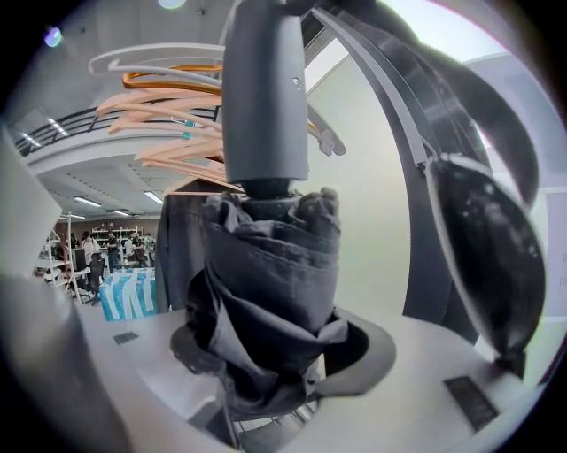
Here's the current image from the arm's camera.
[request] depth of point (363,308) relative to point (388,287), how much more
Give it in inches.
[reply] 2 inches
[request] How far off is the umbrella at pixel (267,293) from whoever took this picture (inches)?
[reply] 3 inches
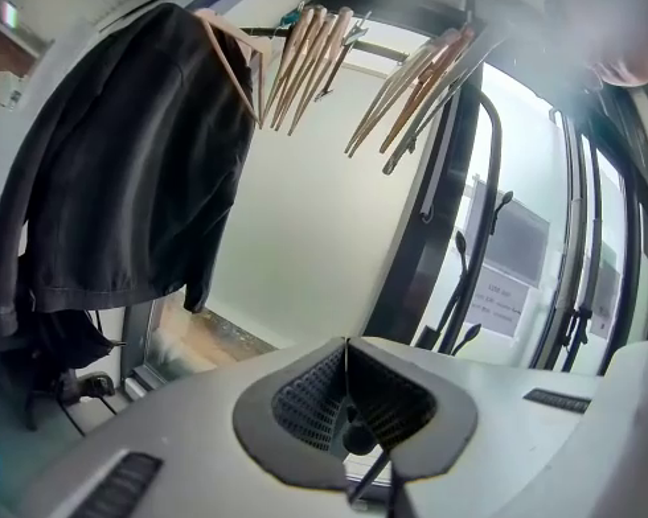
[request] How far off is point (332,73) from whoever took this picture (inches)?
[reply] 14 inches
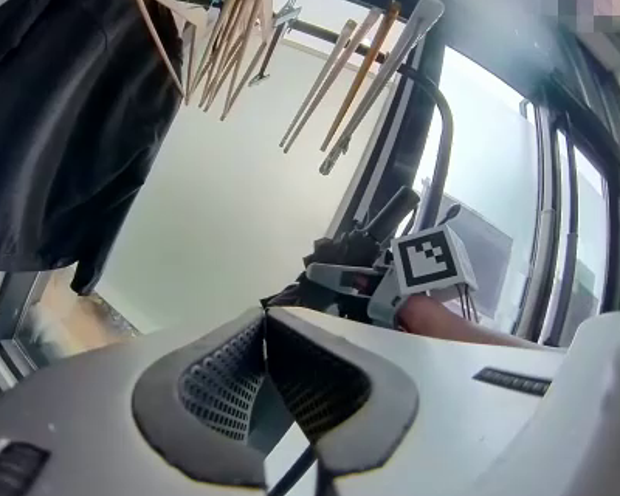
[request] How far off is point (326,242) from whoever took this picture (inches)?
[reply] 13 inches
